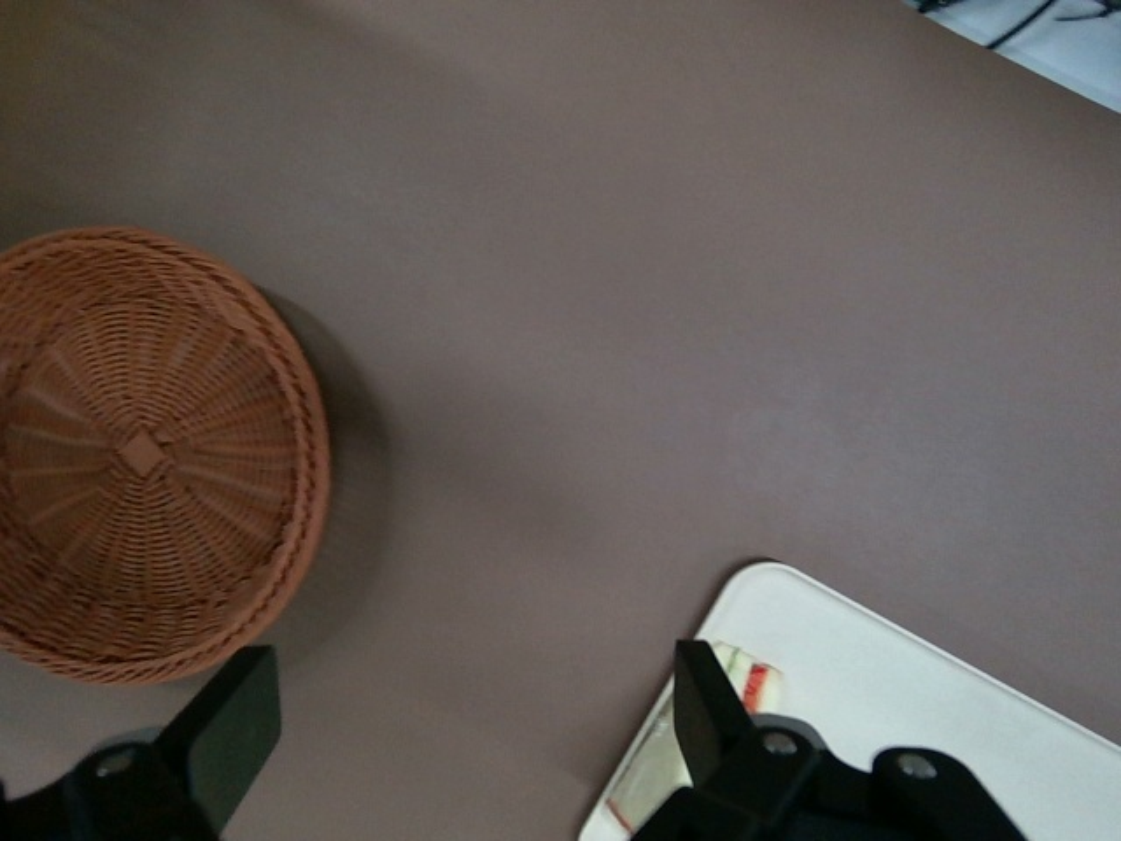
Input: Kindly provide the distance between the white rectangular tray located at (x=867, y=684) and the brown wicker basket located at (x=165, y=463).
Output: Roughly 0.501 m.
